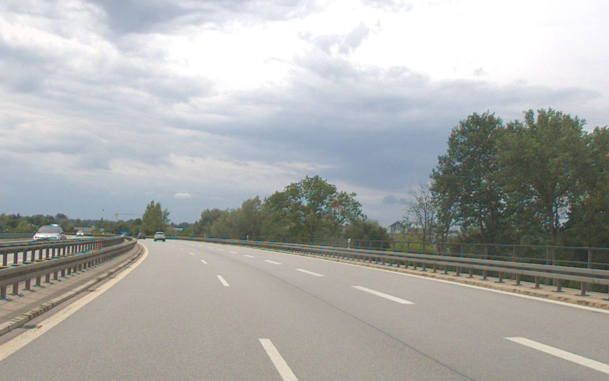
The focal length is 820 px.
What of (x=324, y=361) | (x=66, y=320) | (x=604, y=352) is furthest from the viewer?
(x=66, y=320)

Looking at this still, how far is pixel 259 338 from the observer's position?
1200cm

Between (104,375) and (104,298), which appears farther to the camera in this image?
(104,298)

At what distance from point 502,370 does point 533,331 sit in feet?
12.7

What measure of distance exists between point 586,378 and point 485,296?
37.1 ft

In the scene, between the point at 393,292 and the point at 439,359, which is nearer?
the point at 439,359

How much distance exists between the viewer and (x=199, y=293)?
2074 centimetres

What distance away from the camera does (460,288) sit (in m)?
23.5

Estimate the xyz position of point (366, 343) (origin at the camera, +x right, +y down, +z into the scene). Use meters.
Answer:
(0.87, 2.08, 11.64)

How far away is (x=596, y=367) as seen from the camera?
9.75 metres

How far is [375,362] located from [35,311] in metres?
7.38

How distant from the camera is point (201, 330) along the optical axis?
41.8 ft

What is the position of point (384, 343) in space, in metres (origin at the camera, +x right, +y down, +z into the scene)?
(1.12, 2.03, 11.39)

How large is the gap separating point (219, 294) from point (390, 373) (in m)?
11.3

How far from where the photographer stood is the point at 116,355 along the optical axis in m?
9.87

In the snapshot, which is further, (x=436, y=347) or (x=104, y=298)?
(x=104, y=298)

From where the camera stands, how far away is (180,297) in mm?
18839

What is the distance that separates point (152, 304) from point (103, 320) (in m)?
3.18

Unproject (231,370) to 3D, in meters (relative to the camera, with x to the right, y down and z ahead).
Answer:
(-0.81, 1.91, 9.03)

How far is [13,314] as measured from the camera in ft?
44.2

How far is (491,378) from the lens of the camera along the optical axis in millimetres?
8917

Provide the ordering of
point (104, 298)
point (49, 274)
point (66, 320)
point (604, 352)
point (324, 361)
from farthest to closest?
point (49, 274)
point (104, 298)
point (66, 320)
point (604, 352)
point (324, 361)

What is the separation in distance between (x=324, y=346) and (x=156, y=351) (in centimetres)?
230
